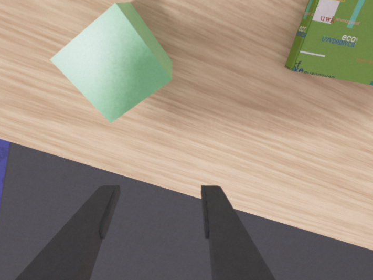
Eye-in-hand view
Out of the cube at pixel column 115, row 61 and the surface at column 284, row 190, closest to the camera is the cube at pixel column 115, row 61.
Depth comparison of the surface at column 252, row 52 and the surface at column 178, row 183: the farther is the surface at column 178, row 183.
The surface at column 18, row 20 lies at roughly 5.1 in from the camera.
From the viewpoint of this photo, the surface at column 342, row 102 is 6.3 in away.
